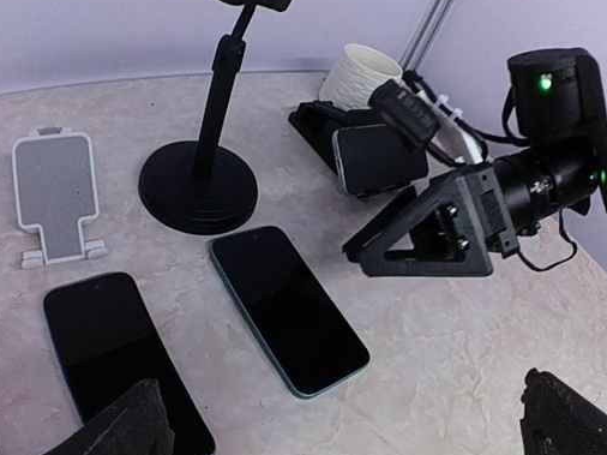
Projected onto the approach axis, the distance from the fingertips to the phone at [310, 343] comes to 160 millimeters.
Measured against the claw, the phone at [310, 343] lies left.
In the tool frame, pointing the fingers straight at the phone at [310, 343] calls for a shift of 22 millimeters left and 144 millimeters down.
